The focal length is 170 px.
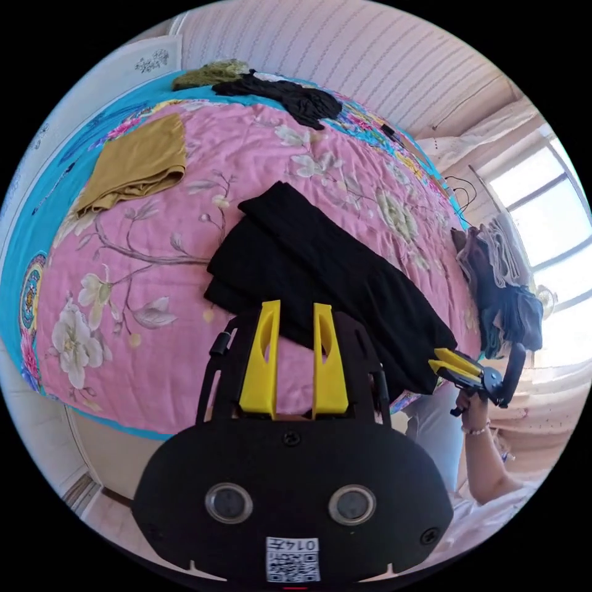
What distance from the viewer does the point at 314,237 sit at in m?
0.308

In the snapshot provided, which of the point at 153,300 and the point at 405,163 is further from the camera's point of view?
the point at 405,163

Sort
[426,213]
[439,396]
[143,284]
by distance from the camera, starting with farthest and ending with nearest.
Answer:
[426,213]
[439,396]
[143,284]

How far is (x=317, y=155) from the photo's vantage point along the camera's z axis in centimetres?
41.0

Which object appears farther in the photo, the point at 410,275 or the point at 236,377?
the point at 410,275

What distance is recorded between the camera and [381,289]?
0.328 m

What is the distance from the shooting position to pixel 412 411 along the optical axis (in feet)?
1.739

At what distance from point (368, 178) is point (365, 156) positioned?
0.461 ft

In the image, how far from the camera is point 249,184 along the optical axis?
11.50 inches

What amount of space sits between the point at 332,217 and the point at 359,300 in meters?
0.195

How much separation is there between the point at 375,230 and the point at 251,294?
361 mm

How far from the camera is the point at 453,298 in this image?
486 mm

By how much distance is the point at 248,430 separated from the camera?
48mm

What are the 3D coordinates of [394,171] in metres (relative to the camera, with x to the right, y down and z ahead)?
(0.412, -0.560, 0.545)

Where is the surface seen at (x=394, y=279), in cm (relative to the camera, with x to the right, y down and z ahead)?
(20.9, -5.1, 34.0)

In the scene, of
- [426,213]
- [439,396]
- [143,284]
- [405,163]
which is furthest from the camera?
[405,163]

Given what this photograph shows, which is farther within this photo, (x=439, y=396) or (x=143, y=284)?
(x=439, y=396)

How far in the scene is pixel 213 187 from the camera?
26.1 centimetres

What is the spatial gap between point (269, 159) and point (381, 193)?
374mm

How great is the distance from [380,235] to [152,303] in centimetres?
50.6

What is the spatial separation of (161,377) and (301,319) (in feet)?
0.742

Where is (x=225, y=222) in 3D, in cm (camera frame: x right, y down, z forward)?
(-11.9, -13.0, 25.3)

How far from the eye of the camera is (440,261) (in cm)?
51.2
